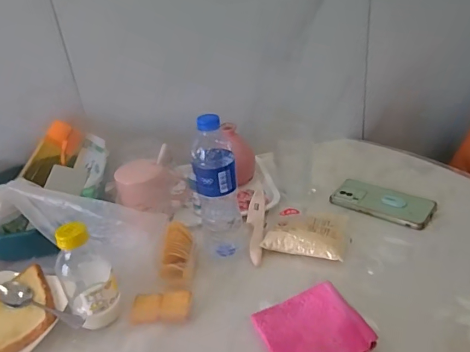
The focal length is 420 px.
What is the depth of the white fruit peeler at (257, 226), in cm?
69.3
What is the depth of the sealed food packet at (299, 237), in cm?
66.5
